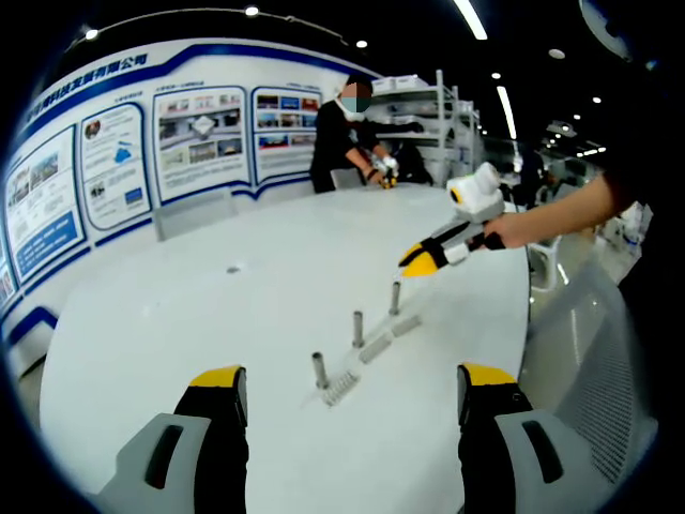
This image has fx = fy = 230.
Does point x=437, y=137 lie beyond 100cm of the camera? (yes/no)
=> yes
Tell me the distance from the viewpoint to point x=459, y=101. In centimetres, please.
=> Roughly 224.4cm from the viewpoint.
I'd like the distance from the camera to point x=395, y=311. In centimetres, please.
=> About 35.4cm.
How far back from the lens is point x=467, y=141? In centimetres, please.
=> Depth: 258.5cm.
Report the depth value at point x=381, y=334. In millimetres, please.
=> 322mm, roughly.
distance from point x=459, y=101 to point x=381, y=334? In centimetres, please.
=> roughly 334.8cm
